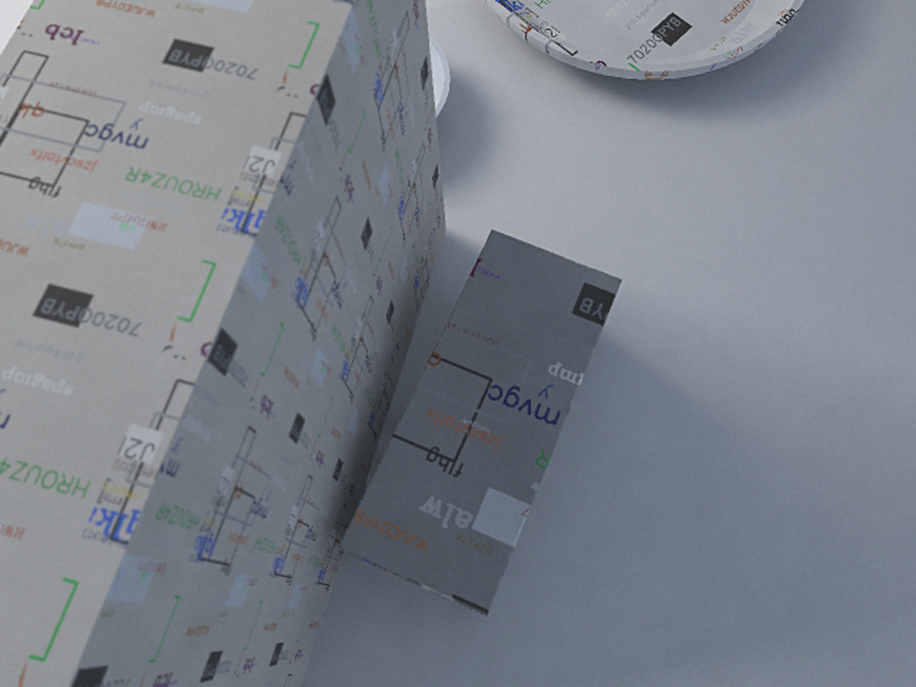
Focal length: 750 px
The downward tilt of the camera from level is 70 deg.
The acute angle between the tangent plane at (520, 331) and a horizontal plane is 0 deg.
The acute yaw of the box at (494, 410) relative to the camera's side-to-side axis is 66 deg.
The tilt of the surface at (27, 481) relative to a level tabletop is 0 deg.
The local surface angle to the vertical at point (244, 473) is 0 deg.
